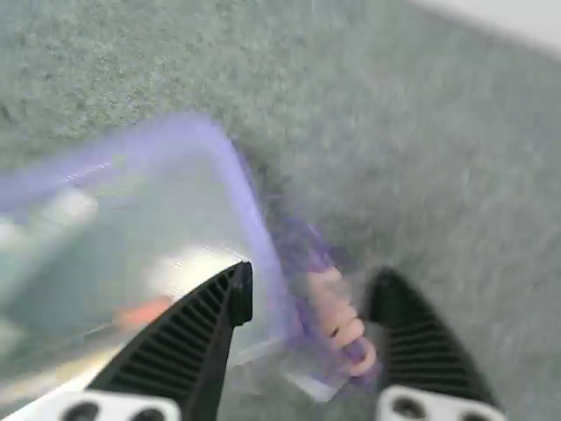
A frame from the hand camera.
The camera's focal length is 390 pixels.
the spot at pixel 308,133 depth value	296mm
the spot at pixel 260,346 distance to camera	235mm
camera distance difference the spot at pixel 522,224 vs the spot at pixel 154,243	70mm
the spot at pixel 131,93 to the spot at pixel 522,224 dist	309mm
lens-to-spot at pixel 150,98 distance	275mm
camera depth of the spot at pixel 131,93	273mm
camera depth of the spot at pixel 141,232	242mm
